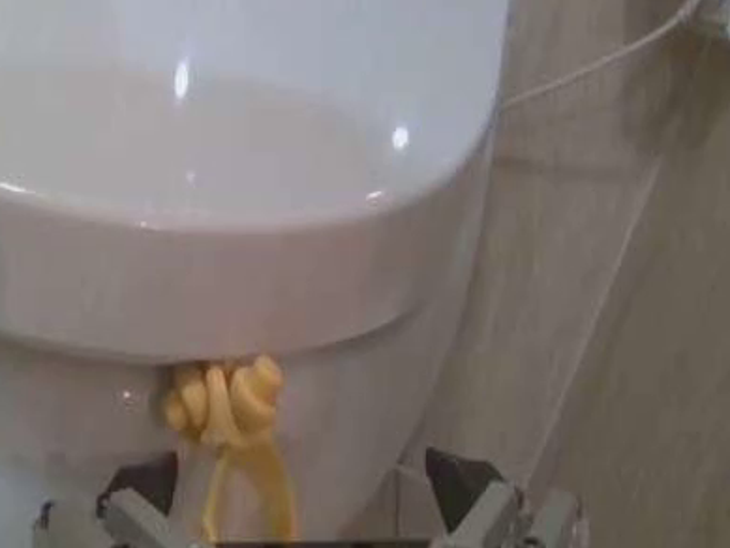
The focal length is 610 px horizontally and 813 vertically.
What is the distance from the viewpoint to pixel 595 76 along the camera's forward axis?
776mm

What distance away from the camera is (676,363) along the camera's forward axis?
73.1 cm

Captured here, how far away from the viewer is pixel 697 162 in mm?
773

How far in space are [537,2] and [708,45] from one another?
0.628 feet

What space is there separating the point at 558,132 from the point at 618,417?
0.927 feet

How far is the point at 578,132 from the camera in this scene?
0.781 metres

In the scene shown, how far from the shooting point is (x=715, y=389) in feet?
2.135

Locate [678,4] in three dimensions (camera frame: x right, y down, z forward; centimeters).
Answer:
(35.9, -23.4, 76.0)

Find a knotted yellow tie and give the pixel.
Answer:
[224, 404]

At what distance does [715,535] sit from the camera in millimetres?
590

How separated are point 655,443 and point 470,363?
0.226m

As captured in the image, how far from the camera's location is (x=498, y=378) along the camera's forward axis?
838 mm

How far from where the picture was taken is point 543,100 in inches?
30.89

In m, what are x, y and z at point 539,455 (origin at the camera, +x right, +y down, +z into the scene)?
(0.230, 0.182, 0.843)
